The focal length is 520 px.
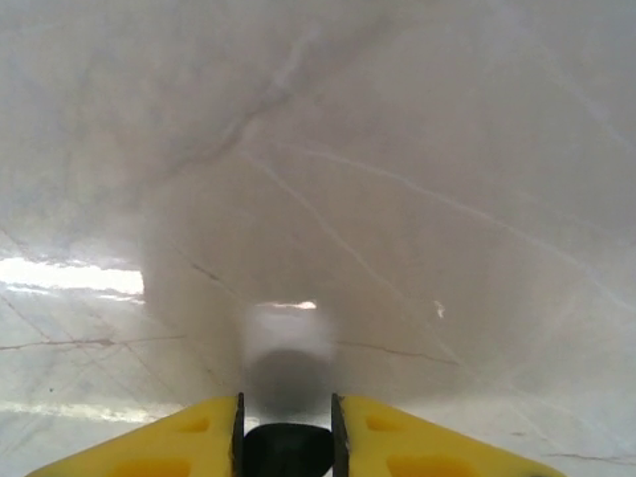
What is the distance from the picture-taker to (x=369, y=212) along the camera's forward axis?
3.18 inches

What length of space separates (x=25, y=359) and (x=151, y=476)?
0.038m

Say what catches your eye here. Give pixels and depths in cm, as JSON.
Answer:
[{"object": "small black earbud", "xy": [286, 467], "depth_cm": 8.9}]

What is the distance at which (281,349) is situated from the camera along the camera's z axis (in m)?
0.092

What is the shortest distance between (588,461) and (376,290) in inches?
2.45

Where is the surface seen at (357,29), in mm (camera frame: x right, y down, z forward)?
(5, -28, 68)

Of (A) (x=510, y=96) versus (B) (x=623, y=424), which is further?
(B) (x=623, y=424)

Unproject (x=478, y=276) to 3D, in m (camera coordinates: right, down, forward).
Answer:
(0.026, 0.006, 0.087)

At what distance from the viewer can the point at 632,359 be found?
0.098m

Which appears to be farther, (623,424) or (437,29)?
(623,424)

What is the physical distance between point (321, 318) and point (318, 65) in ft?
0.137

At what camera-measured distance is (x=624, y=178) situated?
3.19 inches

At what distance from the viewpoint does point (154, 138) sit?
73 millimetres

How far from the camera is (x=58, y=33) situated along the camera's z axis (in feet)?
0.216

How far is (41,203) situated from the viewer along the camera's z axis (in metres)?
0.076

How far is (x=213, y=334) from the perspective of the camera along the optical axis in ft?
0.294
